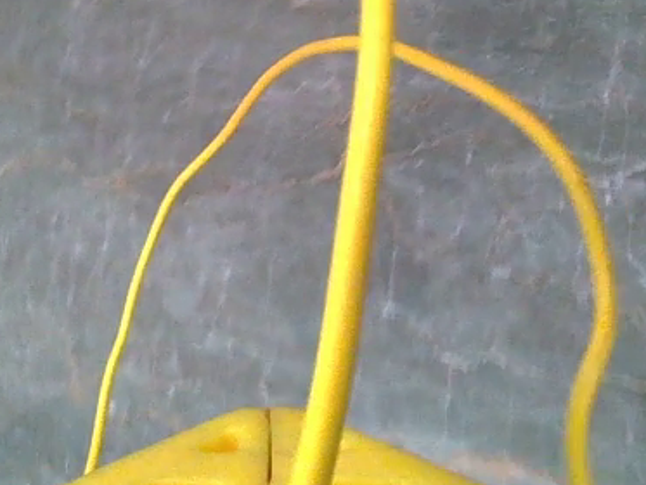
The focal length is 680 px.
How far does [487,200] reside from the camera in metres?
0.210

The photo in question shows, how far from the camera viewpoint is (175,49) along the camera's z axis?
11.49 inches

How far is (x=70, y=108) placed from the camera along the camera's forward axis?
1.096 feet

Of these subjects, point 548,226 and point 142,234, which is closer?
point 548,226

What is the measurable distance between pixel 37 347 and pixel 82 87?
0.134 meters

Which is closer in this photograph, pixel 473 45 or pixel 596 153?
pixel 596 153

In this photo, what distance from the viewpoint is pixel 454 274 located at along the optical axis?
0.215 metres

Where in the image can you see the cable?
[366,123]

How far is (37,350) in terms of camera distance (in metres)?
0.339

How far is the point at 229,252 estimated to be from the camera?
26.8 cm

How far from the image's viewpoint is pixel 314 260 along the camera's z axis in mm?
245

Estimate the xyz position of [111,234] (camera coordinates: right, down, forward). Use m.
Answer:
(-0.099, -0.004, 0.310)

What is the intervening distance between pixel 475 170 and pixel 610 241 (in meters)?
0.044

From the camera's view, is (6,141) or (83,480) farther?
(6,141)

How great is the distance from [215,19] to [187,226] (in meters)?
0.088

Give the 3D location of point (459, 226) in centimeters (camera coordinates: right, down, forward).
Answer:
(4.2, -0.5, 21.5)

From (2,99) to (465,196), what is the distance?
0.287 metres

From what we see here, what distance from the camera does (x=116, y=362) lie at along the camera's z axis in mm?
303
